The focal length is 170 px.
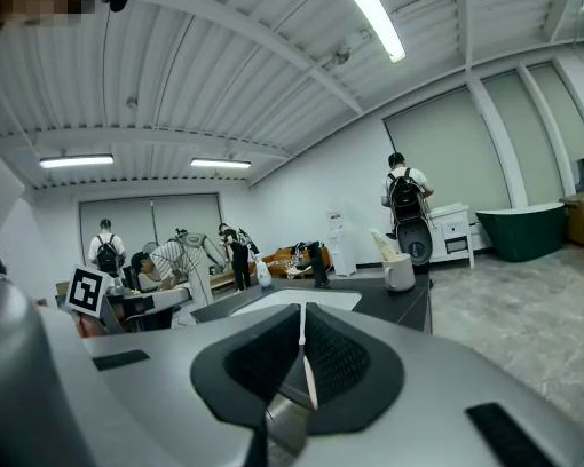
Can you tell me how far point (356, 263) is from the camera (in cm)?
327.3

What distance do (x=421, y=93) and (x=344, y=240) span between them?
2.951 m

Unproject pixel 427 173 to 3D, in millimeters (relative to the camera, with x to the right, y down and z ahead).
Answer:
(2167, -950, 2188)

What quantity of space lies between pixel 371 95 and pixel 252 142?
2.422 meters

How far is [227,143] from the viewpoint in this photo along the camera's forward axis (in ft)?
9.480

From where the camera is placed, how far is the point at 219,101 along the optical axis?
1.915 m

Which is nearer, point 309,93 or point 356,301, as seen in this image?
point 356,301

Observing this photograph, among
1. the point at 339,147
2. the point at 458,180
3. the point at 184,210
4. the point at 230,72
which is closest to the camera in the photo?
the point at 230,72

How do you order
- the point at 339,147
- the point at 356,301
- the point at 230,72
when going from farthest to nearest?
the point at 339,147 > the point at 230,72 > the point at 356,301

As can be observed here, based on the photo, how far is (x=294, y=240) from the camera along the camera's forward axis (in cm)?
435.2

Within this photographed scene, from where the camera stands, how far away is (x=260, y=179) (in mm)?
4870

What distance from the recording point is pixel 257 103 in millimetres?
2156

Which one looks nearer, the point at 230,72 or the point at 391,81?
the point at 230,72

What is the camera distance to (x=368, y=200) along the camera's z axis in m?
2.932

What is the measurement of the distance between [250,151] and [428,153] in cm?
325.7

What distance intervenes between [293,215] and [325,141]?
6.227 feet

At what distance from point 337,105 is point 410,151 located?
1.502 meters

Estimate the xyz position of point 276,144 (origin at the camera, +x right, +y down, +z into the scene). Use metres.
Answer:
(-0.366, -1.957, 3.537)

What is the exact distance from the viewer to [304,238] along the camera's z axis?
412.8 centimetres

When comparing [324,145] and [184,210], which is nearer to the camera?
[324,145]

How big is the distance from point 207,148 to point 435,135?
3.813m

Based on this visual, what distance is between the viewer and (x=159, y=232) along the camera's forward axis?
3.575 m

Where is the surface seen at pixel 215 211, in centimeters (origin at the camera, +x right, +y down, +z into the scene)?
(-206.8, -58.6, 448.8)
